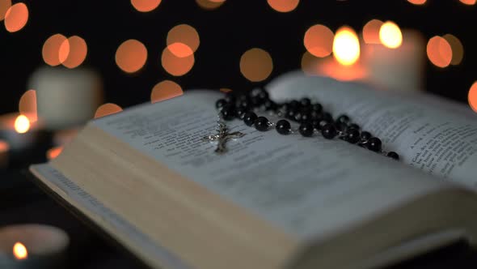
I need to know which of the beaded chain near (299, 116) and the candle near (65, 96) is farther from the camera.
the candle

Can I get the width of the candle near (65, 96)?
5.8 cm

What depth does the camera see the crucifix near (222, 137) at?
44.8 cm

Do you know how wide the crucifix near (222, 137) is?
1.9 cm

